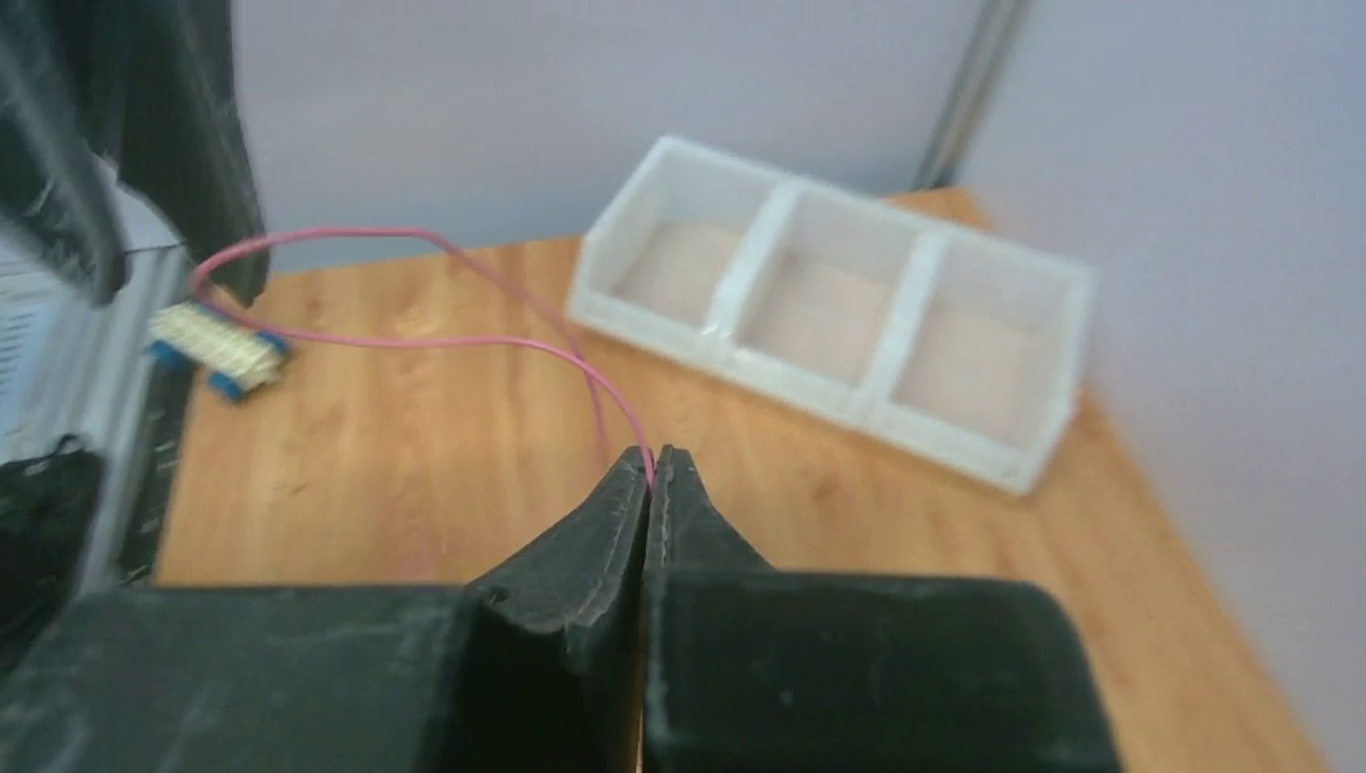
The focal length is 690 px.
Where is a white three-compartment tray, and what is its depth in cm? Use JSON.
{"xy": [699, 256], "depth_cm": 62.5}
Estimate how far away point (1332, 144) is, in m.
0.359
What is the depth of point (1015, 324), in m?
0.579
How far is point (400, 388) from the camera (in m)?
0.546
